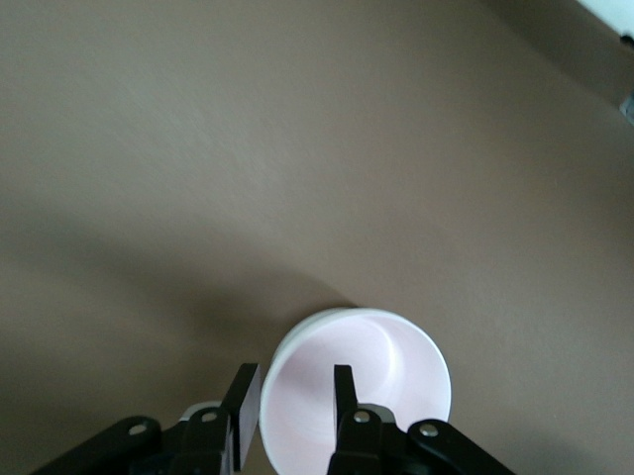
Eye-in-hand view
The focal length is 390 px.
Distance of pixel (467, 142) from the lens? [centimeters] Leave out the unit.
28.1
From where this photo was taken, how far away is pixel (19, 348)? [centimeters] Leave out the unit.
22.0
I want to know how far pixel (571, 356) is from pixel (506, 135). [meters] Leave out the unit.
0.195
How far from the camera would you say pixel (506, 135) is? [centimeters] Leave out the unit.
28.9
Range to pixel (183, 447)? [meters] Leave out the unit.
0.099
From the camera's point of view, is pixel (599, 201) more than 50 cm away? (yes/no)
no
